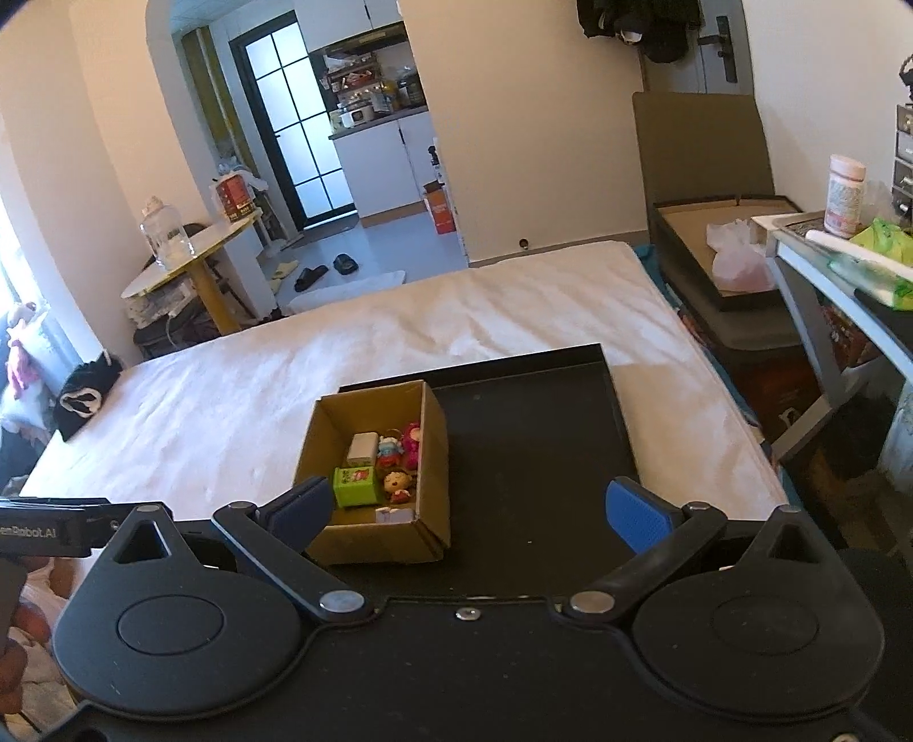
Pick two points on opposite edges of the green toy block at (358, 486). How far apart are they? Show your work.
Physical span ≈ 4.7 cm
Endpoints: (356, 467), (360, 505)
Span in the image = √((360 − 356)² + (505 − 467)²) = 38 px
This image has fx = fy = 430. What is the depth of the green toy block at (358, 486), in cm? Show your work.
Distance from the camera = focal length × physical span ÷ span in the image = 430 × 4.7 ÷ 38 = 53.2 cm
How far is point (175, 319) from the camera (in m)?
1.524
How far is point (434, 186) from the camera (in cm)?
241.3
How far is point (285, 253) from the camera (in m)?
3.157
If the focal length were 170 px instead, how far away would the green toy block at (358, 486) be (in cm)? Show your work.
Distance from the camera = focal length × physical span ÷ span in the image = 170 × 4.7 ÷ 38 = 21.0 cm
